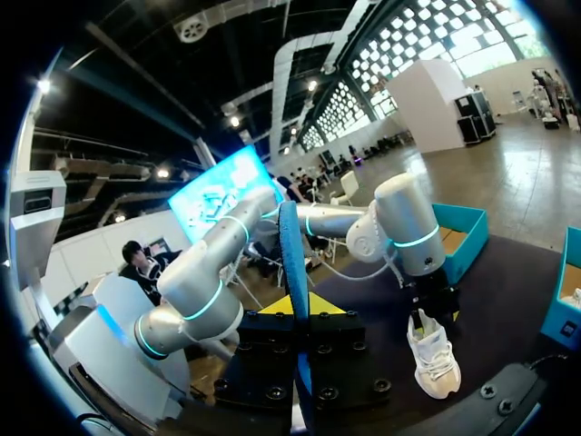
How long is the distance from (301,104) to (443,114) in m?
5.26

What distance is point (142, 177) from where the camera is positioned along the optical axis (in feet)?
13.11

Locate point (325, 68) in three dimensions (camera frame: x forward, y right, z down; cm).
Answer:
(495.6, 75.9, -531.4)

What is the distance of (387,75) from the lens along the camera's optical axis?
4551 mm

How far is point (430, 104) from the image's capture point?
11.747 ft

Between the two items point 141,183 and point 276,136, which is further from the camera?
point 276,136

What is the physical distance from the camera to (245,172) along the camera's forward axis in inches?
67.06

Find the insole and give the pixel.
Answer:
[293, 272]

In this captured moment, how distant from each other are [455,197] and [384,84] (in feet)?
17.03

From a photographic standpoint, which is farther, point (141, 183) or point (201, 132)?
point (201, 132)

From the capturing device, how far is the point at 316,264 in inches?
111.86

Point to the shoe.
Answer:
[432,355]

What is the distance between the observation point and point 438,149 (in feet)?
14.39

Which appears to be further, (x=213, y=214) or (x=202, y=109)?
(x=202, y=109)

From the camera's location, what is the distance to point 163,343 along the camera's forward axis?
274mm

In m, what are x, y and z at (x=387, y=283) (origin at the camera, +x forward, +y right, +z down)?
(0.738, 0.360, 0.260)

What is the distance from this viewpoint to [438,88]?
9.856 feet

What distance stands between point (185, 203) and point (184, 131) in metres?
4.18

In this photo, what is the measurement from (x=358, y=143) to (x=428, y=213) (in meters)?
7.58
